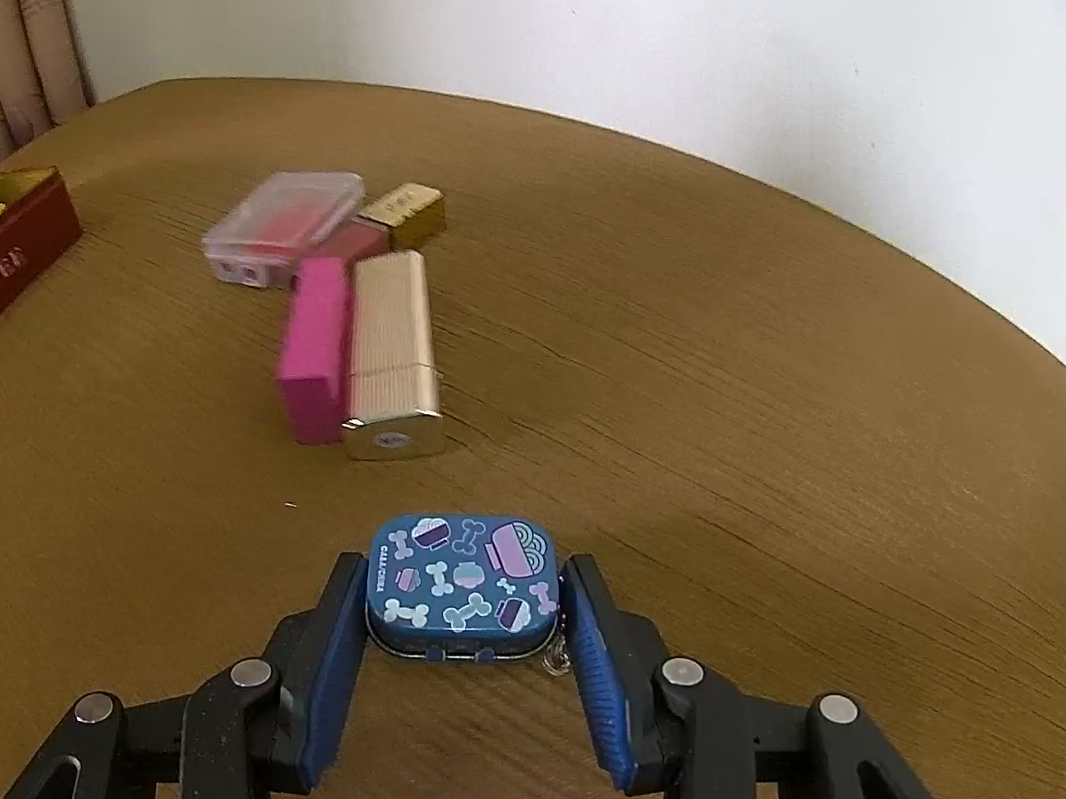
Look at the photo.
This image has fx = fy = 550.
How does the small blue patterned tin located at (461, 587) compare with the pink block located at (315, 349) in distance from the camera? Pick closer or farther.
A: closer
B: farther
A
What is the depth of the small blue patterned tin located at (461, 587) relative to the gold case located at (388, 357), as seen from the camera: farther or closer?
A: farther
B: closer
B
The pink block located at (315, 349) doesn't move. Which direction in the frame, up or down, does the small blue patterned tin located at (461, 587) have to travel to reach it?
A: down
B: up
B
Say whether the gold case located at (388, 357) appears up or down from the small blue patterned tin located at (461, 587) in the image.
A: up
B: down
A
